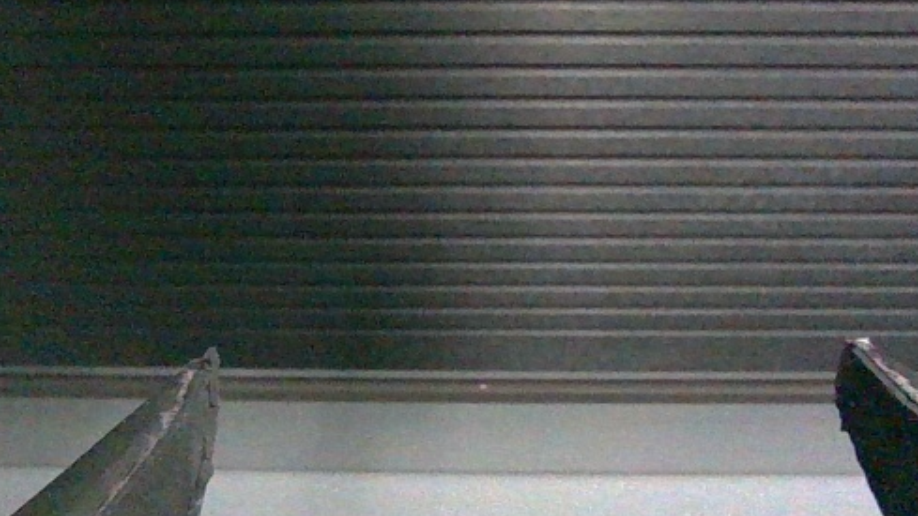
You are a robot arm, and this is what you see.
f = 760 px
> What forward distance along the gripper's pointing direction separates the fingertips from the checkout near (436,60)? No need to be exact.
roughly 39 centimetres
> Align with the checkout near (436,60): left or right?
left
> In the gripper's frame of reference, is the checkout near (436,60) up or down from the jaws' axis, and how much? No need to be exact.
9 centimetres down
